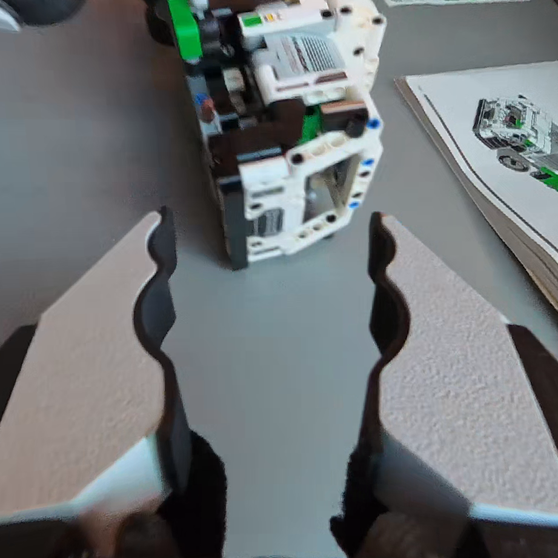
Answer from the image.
Can you estimate how far point (18, 360) is from point (543, 450)?
A) 84mm B) 165mm
A)
Estimate the camera's range to point (154, 125).
A) 261mm B) 527mm
A)
Measure point (232, 537) to point (251, 294), straight line.
A) 58mm B) 35mm C) 98mm
C)
Quick check: how far is point (123, 18) from point (154, 125)?
A) 47mm B) 93mm
B)
Taking 30mm as the threshold, is point (543, 450) beyond it from the camera?
A) No B) Yes
B)
How far away from the viewer does point (18, 360) sit?
A) 9mm B) 84mm C) 39mm D) 18mm
B)
the depth at point (123, 18)?
A) 173mm B) 299mm
B)
